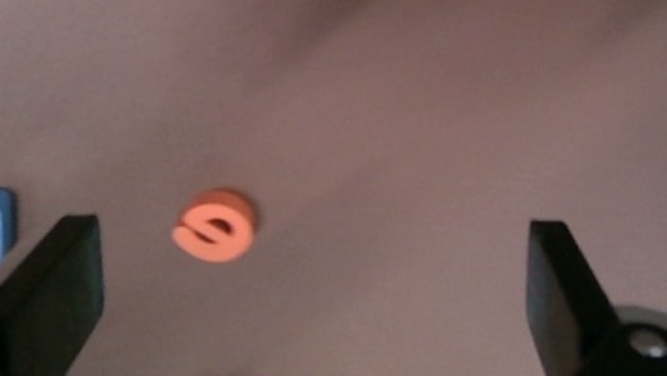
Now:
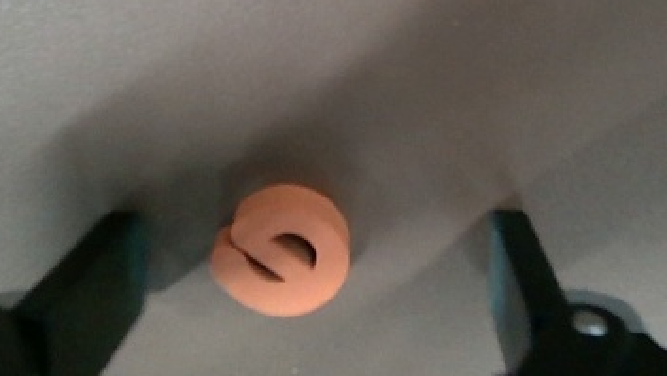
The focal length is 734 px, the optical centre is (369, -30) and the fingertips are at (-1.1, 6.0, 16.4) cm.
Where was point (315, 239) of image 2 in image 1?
[232, 221]
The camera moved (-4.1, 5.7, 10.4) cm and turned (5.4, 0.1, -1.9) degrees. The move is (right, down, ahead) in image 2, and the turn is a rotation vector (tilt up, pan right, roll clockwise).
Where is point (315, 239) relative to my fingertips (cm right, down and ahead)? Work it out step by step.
Same point in image 1: (232, 221)
Lens distortion: small
Corrected for the turn = (232, 221) rotated by (-5.4, -0.1, 1.9) degrees = (216, 296)
Shift in x = 216 - 315 = -99 px
Pixels from centre = 216 - 369 = -153 px
Depth = (focal length * move right - pixels from centre * move ahead) / shift = (734 * (-4.1) - (-153) * 10.4) / (-99) = (-3009.4 - (-1591.2)) / (-99) = -1418.2 / (-99) = 14.3 cm
Right of the camera = (x - centre x) * depth / focal length = (315 - 369) * 14.3 / 734 = -1.1 cm
Down from the camera = (y - centre y) * depth / focal length = (239 - (-30)) * 14.3 / 734 = 5.2 cm
From the fingertips = (right, down, depth) - fingertips = (-1.1, 5.2, 14.3) - (-1.1, 6.0, 16.4) = (0.0, -0.8, -2.1) cm
Between the fingers? yes
